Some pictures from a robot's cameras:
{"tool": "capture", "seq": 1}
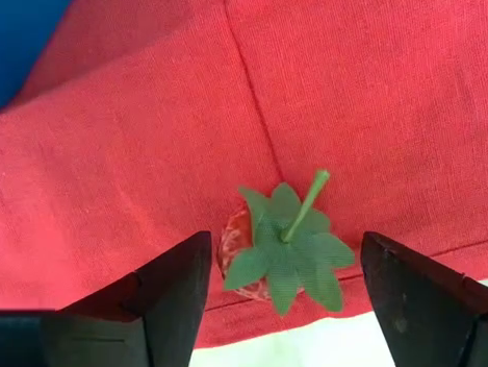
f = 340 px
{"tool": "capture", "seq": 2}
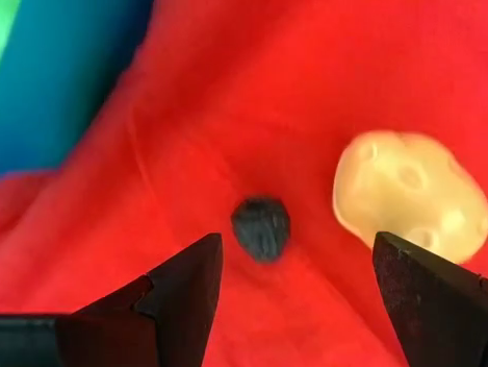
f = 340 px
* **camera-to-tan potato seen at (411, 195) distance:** 11.2 centimetres
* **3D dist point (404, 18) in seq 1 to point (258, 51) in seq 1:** 4.2 centimetres
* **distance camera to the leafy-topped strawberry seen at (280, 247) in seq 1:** 9.4 centimetres
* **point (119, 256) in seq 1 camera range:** 12.1 centimetres
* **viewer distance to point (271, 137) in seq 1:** 10.5 centimetres
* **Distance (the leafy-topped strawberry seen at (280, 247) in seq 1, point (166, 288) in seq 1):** 3.7 centimetres
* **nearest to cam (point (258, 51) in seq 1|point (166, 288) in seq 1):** point (166, 288) in seq 1
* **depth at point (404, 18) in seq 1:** 9.3 centimetres
